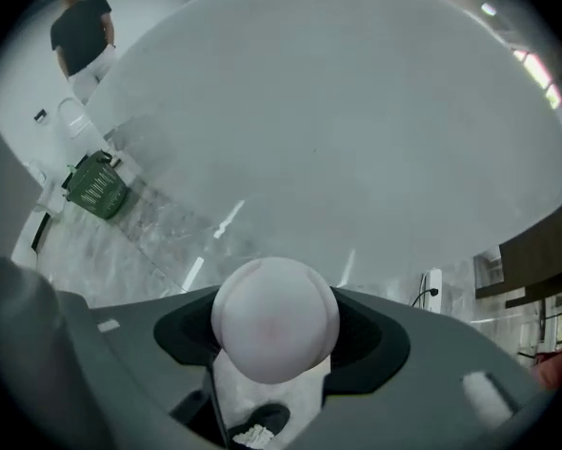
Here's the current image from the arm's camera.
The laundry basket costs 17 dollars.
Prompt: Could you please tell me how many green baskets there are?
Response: There is one green basket.

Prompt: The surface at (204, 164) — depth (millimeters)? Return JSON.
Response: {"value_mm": 615}

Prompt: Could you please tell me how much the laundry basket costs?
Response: The laundry basket costs 17 dollars.

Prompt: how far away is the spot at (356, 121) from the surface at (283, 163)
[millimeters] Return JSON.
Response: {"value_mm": 326}

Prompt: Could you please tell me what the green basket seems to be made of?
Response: The green basket seems to be made of plastic.

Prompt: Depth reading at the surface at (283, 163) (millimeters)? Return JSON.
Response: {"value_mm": 538}

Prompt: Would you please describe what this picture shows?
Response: A gripper holds a pale, rounded object in front of a large white surface, with a green basket on a shiny grey floor and a person in a dark shirt standing in the background.

